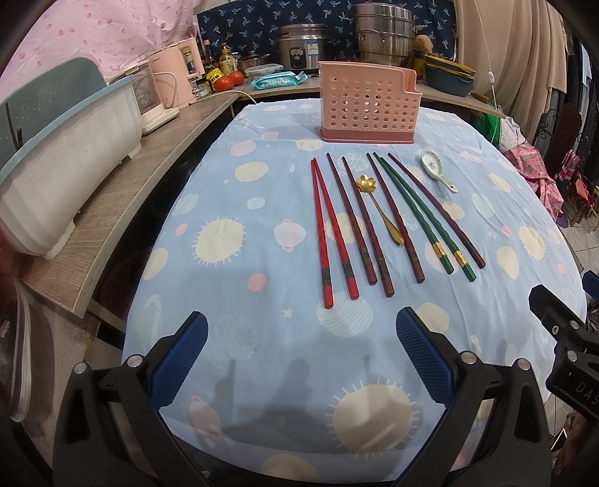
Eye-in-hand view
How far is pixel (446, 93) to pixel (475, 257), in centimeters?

~87.3 centimeters

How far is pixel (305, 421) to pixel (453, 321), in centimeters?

~15.6 centimeters

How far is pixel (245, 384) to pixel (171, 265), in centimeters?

~16.2 centimeters

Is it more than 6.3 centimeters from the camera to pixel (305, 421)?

yes

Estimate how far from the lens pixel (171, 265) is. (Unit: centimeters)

~24.2 centimeters

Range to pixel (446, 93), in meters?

~0.655 meters

